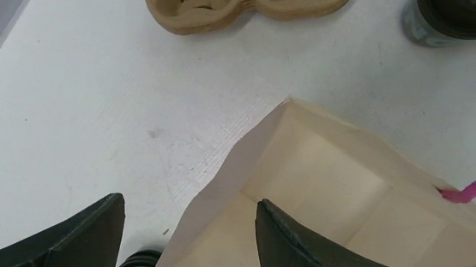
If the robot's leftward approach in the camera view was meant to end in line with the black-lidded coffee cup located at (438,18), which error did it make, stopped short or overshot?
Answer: Overshot
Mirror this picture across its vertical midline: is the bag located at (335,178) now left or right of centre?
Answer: Left
